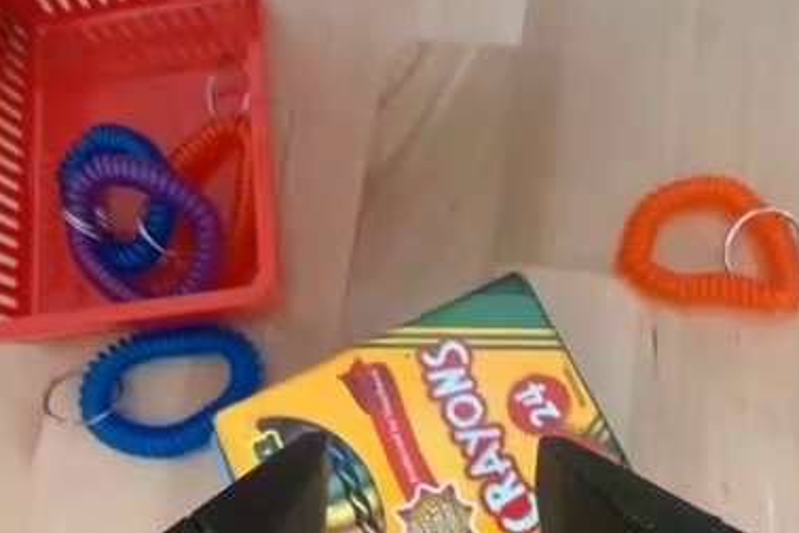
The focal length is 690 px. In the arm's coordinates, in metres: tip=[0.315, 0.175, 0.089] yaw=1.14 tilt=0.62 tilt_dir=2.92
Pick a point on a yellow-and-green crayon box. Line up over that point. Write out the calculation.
Yellow-and-green crayon box: at (419, 455)
Where the gripper would land: (461, 482)
Error right in the image: about -0.011 m
Error up in the image: about 0.006 m
Image right, in the arm's axes = (cos(yaw), sin(yaw)) = (cos(1.14), sin(1.14)) = (0.418, 0.909)
Image up, in the arm's axes = (-sin(yaw), cos(yaw)) = (-0.909, 0.418)
Move = error right * image right + error up * image up = -0.011 * (0.418, 0.909) + 0.006 * (-0.909, 0.418) = (-0.010, -0.007) m
New position = tip + move = (0.315, 0.175) + (-0.010, -0.007) = (0.305, 0.168) m
Distance to move = sqrt((-0.010)^2 + (-0.007)^2) = 0.012 m
Already lined up (within 0.02 m)? 0.012 < 0.02, so yes
